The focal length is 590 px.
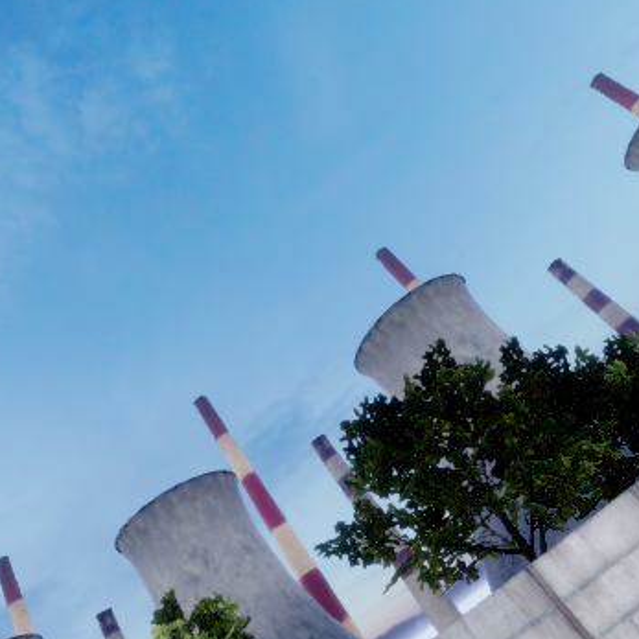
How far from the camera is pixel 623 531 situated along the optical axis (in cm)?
1345

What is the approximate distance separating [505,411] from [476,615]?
17.3 ft

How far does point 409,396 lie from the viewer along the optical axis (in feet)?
58.0

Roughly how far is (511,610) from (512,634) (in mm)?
483

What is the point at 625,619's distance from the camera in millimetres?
12809

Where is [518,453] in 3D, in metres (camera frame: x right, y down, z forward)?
(5.33, 3.69, 16.30)

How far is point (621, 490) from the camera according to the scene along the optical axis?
19196mm

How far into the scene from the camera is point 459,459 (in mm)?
16960

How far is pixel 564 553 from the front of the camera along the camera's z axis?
44.6 ft

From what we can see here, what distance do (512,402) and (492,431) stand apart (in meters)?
1.13

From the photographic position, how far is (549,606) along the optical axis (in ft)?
43.7

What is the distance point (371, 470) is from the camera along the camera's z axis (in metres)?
18.8

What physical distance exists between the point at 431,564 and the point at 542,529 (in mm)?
3450

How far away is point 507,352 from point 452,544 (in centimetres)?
682

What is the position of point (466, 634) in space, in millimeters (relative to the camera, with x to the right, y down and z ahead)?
(3320, 7229, 13558)

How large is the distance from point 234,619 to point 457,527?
24.8 feet

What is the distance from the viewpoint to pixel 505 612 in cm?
1352

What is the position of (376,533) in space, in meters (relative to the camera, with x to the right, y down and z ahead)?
(1.66, 6.46, 17.68)
